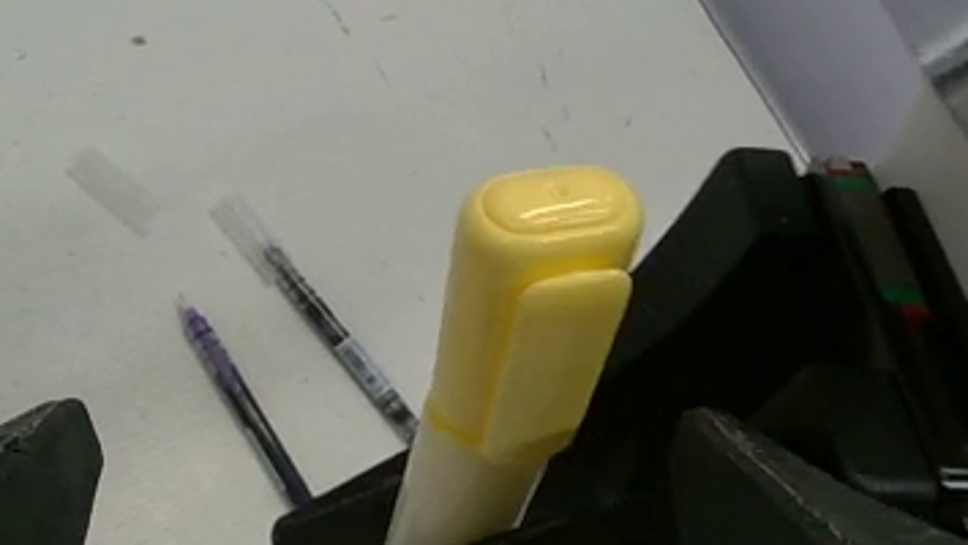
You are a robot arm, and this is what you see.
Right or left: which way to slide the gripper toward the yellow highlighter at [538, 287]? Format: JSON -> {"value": "right"}
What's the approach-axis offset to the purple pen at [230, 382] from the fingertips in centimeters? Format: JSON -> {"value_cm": 18.1}
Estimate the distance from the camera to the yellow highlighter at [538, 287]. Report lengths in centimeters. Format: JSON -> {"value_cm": 12.9}
